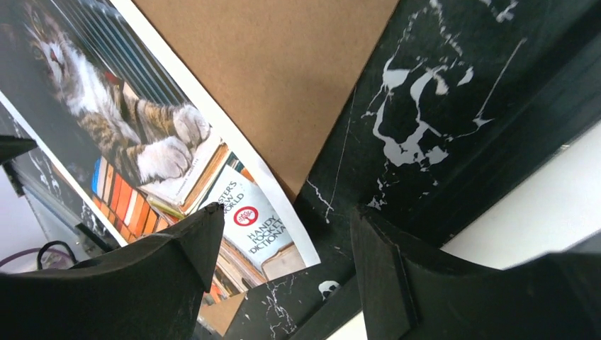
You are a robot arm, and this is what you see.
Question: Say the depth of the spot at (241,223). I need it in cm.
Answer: Looks like 21.1 cm.

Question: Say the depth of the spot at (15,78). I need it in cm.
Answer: Looks like 32.1 cm.

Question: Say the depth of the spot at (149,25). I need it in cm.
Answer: Looks like 17.0 cm.

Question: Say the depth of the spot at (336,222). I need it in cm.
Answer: Looks like 16.3 cm.

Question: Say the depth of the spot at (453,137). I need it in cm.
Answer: Looks like 11.2 cm.

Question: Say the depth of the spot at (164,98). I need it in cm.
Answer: Looks like 19.4 cm.

